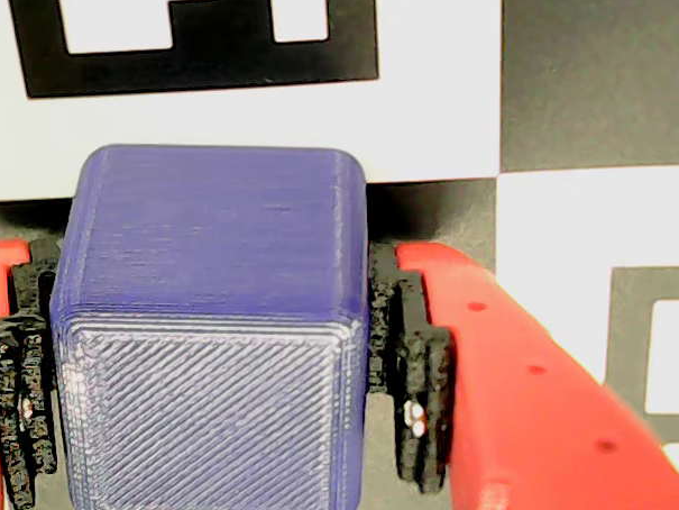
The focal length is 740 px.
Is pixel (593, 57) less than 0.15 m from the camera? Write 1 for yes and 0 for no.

1

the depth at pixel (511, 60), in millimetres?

The depth is 120 mm.

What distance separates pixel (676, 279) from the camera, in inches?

Estimated at 5.3 in.

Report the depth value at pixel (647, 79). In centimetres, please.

12.1 cm from the camera.

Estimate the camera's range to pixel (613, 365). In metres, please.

0.144 m from the camera.

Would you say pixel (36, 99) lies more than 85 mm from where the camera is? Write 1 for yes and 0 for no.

1

